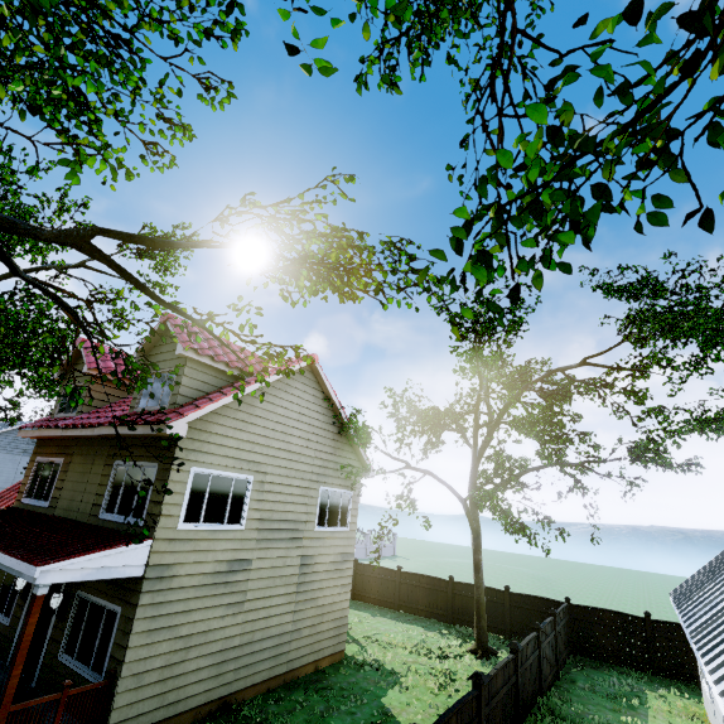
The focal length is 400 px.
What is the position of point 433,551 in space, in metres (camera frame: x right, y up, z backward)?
(10.41, -27.75, -58.91)

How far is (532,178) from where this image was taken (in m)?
2.48

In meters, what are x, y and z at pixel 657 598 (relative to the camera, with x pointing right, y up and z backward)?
(26.63, -21.31, -36.35)

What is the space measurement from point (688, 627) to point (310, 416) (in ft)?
34.9

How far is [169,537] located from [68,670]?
11.5 ft

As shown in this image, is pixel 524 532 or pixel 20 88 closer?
pixel 20 88

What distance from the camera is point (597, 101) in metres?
3.14

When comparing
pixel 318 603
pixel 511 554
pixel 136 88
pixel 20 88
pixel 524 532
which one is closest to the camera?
pixel 20 88

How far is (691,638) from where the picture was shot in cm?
767

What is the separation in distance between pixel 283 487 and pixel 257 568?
7.28 feet

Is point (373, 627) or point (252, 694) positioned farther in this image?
point (373, 627)

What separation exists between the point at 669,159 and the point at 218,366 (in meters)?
10.3

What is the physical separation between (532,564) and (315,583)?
2116 inches

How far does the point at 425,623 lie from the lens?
19.0 metres

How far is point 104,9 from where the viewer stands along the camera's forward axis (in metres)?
7.17

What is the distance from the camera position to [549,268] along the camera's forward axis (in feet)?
10.1

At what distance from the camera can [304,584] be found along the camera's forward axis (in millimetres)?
12432

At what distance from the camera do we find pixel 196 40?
307 inches

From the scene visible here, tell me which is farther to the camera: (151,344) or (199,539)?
(151,344)

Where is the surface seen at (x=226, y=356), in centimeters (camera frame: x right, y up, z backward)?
(-392, 16, -1165)

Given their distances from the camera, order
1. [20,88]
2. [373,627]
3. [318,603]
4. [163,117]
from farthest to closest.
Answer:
[373,627], [318,603], [163,117], [20,88]

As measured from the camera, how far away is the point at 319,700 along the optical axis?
1061 centimetres

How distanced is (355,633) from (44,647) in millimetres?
10947
